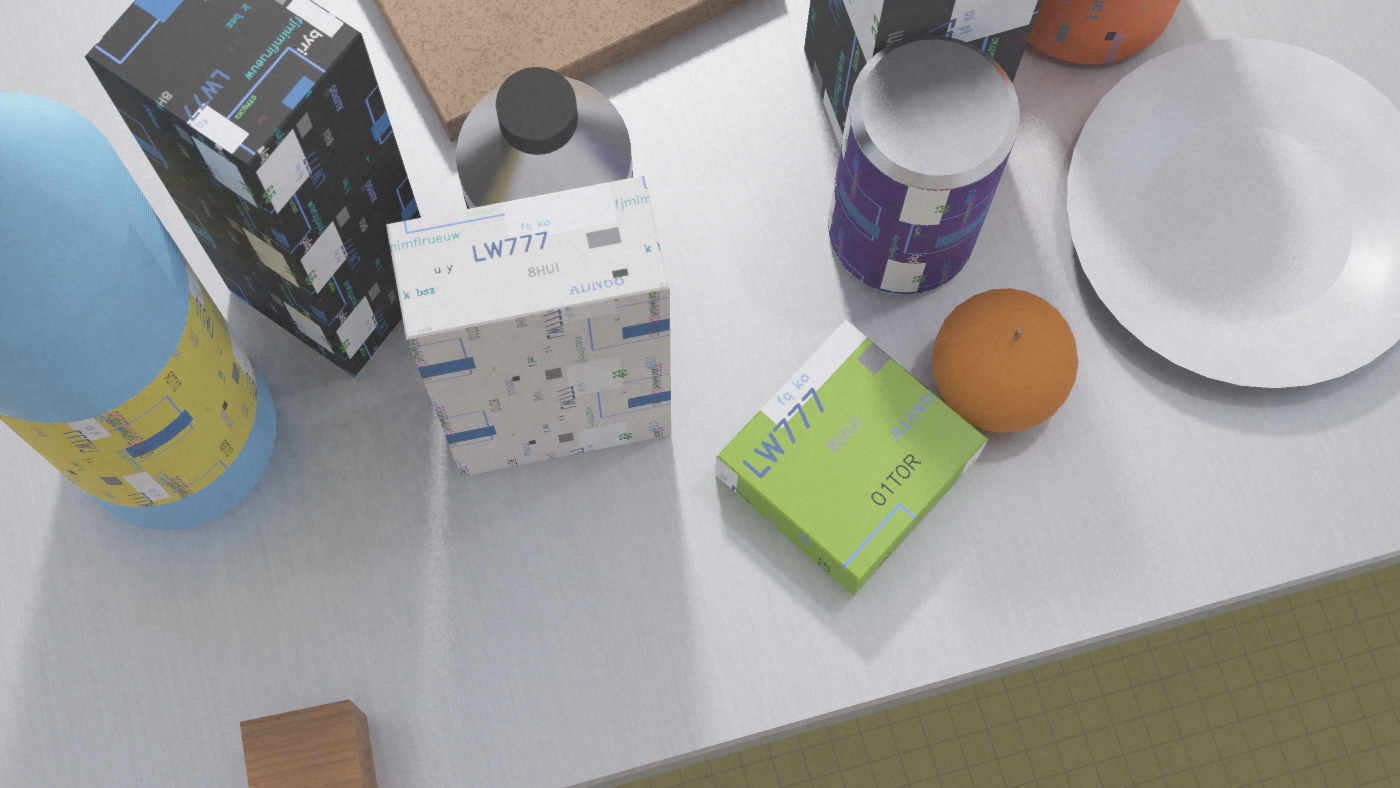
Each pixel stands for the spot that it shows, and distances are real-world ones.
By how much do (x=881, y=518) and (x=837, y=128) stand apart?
0.19m

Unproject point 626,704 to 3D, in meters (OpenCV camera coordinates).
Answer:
(-0.030, 0.128, 0.795)

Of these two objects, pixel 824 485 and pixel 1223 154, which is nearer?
pixel 824 485

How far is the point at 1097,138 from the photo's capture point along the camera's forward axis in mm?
858

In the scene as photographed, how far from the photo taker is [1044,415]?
2.624 ft

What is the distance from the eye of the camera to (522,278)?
0.66 metres

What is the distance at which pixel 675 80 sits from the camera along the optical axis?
0.88 m

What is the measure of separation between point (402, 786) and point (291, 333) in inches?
7.96

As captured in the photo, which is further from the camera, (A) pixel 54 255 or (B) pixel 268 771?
(B) pixel 268 771

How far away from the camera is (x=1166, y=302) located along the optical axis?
842mm

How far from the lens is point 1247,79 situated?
2.861ft

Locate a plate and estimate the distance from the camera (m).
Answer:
(1244, 212), 0.861 m

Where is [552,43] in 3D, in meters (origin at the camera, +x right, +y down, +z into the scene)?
(-0.066, -0.157, 0.865)

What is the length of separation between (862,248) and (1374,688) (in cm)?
103.7

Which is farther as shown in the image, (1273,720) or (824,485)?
(1273,720)

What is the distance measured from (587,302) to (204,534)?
248 millimetres

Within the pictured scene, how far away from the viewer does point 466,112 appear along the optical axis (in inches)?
33.63

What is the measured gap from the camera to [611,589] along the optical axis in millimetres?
810
